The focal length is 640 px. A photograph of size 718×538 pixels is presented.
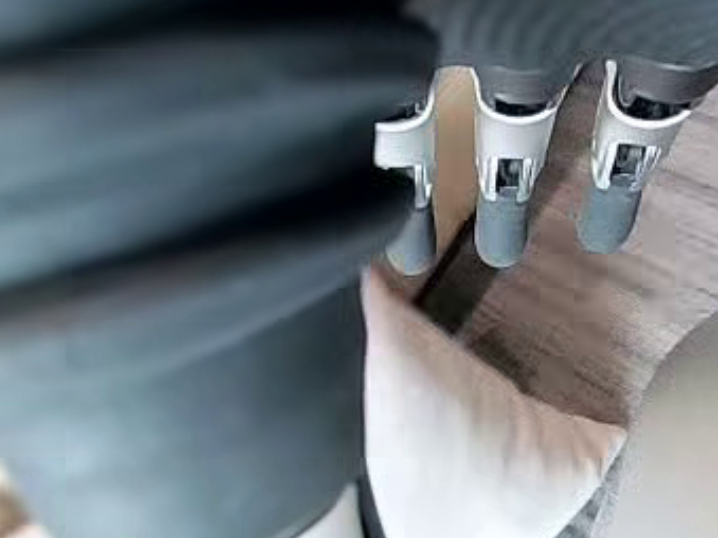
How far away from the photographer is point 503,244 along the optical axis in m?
0.186

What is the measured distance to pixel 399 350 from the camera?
48.0cm

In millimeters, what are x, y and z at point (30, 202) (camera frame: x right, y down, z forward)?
(-22, -4, 48)

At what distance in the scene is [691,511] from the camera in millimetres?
86

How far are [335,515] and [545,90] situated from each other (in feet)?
0.309

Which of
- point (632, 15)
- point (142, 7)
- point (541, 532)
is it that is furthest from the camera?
point (541, 532)

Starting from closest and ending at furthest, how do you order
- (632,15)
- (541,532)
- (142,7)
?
(142,7) → (632,15) → (541,532)

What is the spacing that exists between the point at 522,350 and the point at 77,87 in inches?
25.59

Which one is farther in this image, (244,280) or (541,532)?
(541,532)

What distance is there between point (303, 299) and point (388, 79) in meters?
0.021

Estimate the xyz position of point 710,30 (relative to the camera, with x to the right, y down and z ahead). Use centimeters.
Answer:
(4.3, -3.0, 7.6)

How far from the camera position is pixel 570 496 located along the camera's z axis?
0.544m

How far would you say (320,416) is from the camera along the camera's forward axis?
0.212ft

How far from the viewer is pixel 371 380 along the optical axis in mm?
462

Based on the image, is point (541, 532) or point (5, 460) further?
point (541, 532)

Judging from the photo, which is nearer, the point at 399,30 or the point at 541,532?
the point at 399,30

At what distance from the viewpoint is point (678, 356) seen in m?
0.109

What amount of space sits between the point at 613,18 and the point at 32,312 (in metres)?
0.065

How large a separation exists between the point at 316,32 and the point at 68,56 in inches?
0.64

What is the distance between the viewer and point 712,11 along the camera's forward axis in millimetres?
72

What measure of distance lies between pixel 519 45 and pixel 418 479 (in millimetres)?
452

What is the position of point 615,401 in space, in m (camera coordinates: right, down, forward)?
(0.246, 0.128, 0.582)

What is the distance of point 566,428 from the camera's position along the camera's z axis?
557 mm
